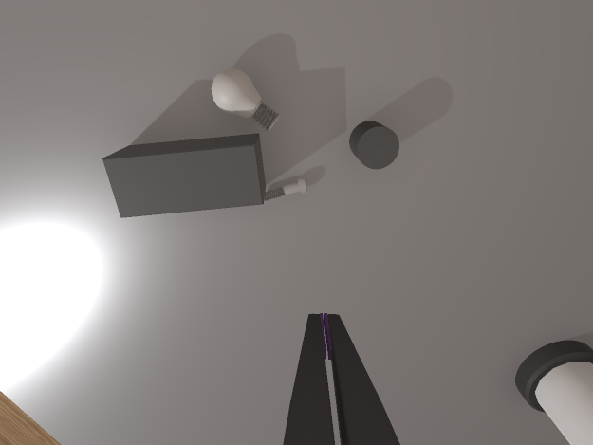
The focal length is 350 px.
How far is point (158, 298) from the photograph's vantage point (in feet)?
1.076

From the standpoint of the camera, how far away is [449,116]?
0.273 meters

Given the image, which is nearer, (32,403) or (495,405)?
(32,403)

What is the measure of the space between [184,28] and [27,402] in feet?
1.345

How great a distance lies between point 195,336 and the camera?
1.141 ft

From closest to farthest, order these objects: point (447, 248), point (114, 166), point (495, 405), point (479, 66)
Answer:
point (114, 166)
point (479, 66)
point (447, 248)
point (495, 405)

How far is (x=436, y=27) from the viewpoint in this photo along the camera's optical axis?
247 mm

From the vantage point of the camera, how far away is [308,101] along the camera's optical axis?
0.865 feet

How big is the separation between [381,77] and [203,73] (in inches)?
5.18

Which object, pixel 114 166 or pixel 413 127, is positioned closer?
pixel 114 166

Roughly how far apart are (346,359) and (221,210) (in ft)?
0.711

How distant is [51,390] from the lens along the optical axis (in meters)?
0.368

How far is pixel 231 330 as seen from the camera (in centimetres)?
34.7

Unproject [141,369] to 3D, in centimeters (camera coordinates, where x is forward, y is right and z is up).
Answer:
(36.2, -16.1, -15.3)

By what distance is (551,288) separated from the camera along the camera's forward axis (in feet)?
1.128

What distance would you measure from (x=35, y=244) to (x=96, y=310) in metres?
0.080

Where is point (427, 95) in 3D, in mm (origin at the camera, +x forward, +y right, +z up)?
(266, 100, 98)
